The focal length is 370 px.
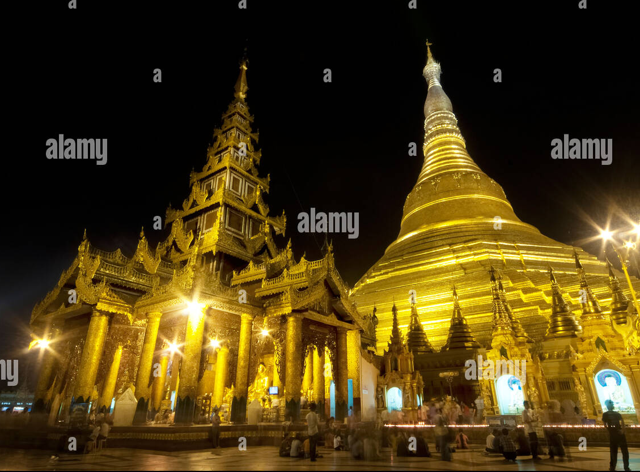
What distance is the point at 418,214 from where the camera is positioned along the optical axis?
109ft

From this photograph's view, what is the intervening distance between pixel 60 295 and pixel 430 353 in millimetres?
16319

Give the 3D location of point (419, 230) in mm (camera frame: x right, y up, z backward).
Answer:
(8522, 465, -31575)

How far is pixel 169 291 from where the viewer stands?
40.3 feet

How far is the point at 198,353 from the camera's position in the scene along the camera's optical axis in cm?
1131

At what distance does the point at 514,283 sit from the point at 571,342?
6.13m

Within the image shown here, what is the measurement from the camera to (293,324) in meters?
13.0

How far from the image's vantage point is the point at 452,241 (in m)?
27.2

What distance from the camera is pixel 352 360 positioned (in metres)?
15.1

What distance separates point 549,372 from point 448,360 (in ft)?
13.4

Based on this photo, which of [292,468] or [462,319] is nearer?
[292,468]

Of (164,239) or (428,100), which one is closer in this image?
(164,239)

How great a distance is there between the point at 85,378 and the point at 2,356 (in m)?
17.6

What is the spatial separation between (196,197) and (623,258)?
18762 millimetres

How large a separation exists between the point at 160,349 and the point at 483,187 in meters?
29.1

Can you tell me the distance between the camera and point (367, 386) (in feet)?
52.2

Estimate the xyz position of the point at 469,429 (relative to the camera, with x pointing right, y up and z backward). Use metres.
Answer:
(4.34, -5.62, -10.48)

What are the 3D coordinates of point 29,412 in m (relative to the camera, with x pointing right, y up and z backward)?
(-10.33, -6.30, -13.24)

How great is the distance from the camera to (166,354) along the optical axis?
15.5 m

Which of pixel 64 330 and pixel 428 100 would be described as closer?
pixel 64 330

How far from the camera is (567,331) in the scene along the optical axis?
52.6 feet
